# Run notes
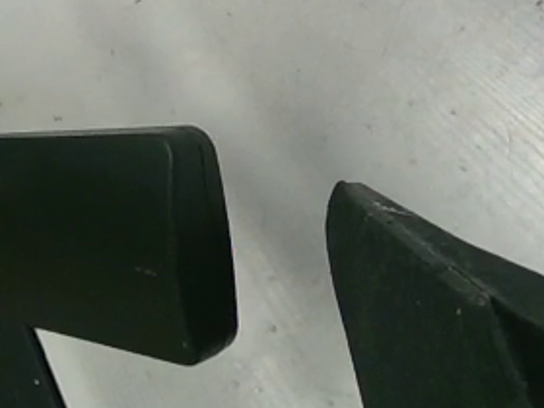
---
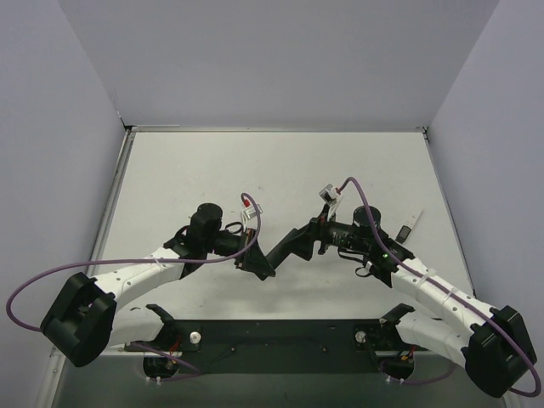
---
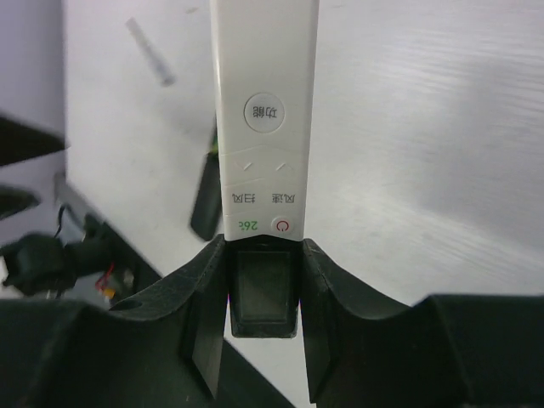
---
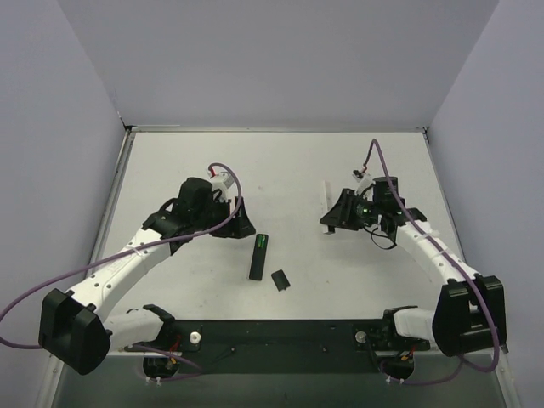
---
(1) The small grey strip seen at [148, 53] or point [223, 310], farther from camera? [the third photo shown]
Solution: The small grey strip seen at [148, 53] is further.
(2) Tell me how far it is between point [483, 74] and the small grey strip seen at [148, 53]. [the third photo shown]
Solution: Best guess: 38.2 cm.
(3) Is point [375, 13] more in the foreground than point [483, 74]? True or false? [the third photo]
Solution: false
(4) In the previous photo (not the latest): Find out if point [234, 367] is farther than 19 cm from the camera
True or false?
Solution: true
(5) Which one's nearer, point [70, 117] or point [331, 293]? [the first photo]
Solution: It's point [331, 293].
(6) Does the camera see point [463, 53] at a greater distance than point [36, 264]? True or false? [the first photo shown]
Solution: true
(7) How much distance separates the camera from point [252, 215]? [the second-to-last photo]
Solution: It's about 12.1 cm away.
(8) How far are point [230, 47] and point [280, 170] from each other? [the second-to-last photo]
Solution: Close to 4.1 cm.
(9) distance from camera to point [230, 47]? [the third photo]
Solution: It's 9.7 cm away.
